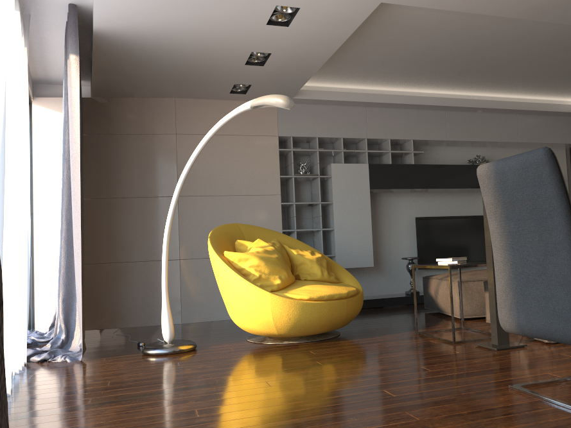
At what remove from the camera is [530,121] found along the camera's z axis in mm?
7617

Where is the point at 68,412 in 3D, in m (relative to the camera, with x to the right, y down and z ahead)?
(-1.02, 0.94, 2.81)

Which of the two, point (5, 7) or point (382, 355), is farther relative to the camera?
point (382, 355)

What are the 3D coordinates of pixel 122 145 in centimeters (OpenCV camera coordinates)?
(-176, -75, 639)

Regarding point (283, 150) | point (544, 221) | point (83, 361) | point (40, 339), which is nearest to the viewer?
point (544, 221)

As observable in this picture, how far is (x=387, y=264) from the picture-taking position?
7.34 m

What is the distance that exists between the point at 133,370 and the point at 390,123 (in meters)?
4.59

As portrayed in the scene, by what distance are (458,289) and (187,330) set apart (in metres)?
2.64

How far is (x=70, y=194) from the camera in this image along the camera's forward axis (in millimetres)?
4714

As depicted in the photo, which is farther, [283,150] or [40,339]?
[283,150]

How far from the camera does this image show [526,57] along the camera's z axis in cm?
583

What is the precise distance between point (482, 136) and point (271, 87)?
309cm

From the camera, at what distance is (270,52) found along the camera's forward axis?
16.7 feet

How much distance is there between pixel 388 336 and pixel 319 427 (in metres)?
2.33

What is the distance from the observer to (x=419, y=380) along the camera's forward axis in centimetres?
293

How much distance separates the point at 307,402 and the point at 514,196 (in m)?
1.49

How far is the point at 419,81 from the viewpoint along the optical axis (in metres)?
6.64

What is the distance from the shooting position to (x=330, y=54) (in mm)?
5157

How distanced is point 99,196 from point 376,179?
126 inches

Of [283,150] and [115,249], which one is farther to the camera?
[283,150]

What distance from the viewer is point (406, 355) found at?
3646mm

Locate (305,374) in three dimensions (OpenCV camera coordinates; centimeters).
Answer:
(12, 93, 327)

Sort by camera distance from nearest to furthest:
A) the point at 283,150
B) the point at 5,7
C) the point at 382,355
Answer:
1. the point at 5,7
2. the point at 382,355
3. the point at 283,150
